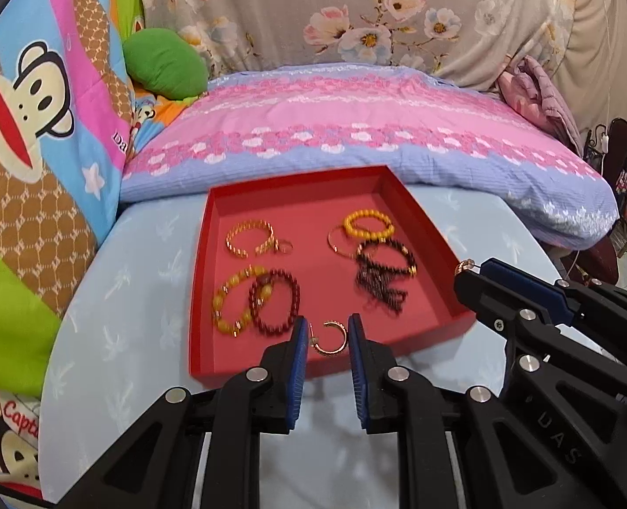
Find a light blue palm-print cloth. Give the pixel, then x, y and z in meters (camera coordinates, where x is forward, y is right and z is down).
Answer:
(141, 283), at (0.283, -0.212, 0.036)

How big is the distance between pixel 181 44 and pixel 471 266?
3.271 feet

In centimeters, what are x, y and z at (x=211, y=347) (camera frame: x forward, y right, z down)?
(22.1, -9.2, 8.3)

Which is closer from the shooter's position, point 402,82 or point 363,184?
point 363,184

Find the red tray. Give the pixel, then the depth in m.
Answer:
[311,263], 0.295 m

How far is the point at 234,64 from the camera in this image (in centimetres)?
86.7

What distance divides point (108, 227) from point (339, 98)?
2.019 ft

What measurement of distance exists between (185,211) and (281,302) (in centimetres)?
22.9

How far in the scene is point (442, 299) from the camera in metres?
0.25

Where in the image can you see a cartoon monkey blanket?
(26, 111)

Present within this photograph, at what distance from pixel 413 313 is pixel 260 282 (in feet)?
0.50

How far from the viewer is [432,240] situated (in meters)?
0.26

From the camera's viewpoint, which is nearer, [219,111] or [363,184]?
[363,184]

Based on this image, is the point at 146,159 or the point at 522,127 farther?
the point at 522,127

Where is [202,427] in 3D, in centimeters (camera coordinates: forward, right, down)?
(6.5, -3.4, 5.2)

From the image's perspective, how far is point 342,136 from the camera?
0.45 metres

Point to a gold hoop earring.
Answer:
(330, 339)

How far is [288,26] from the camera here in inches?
29.57

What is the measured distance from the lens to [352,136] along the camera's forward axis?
454mm

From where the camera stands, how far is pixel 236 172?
386 millimetres

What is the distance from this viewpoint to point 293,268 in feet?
0.96
